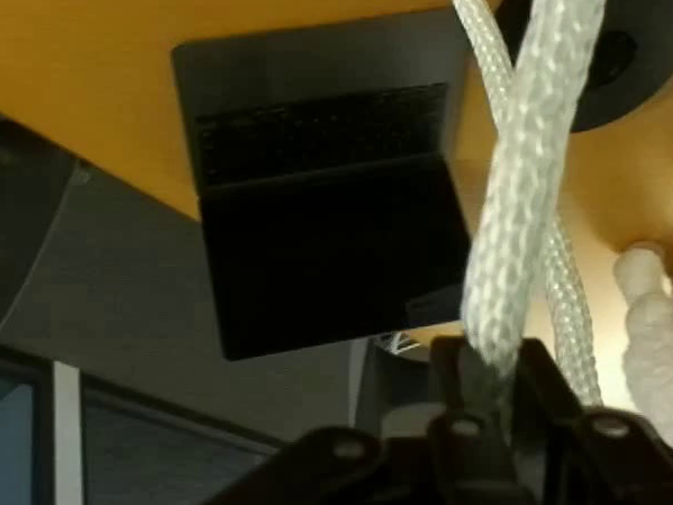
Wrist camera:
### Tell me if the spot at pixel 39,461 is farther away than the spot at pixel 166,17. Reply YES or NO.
YES.

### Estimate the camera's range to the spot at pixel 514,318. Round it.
Approx. 16 cm.

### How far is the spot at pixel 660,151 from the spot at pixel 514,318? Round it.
Approx. 103 cm.

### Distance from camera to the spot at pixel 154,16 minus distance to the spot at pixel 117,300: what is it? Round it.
Approx. -200 cm.

